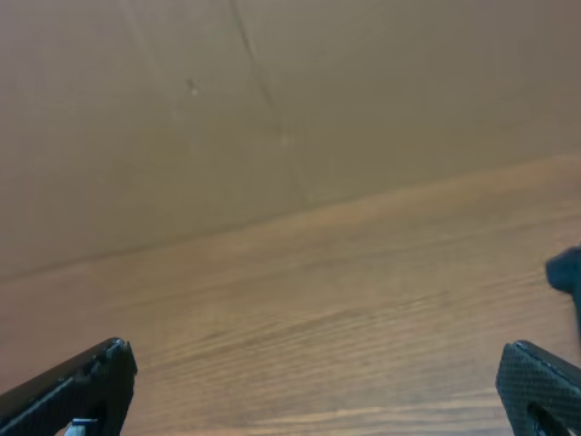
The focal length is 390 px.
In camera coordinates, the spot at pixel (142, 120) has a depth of 62 centimeters.
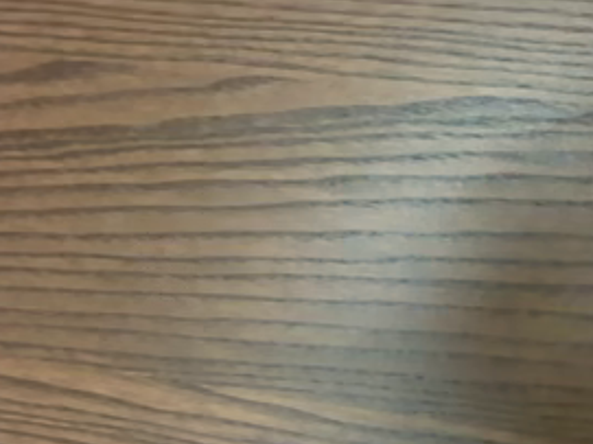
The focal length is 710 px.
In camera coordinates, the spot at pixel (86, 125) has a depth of 29 centimeters.
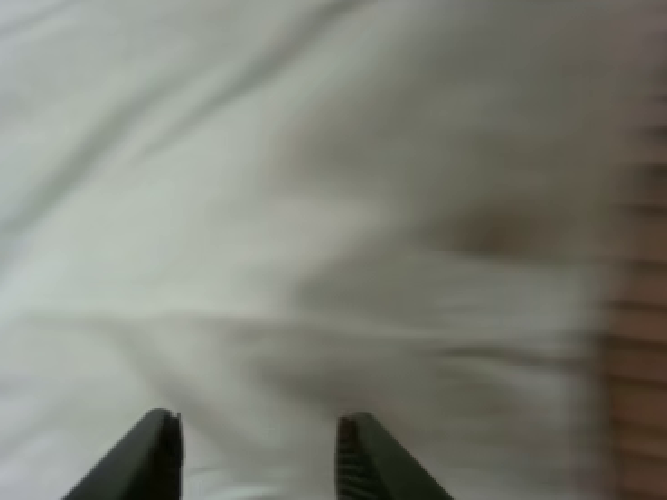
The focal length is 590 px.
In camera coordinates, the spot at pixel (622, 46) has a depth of 13 centimeters.
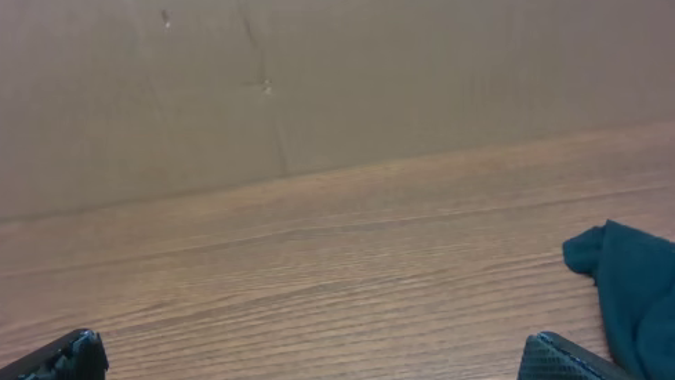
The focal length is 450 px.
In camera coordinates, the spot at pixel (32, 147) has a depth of 63 centimeters.
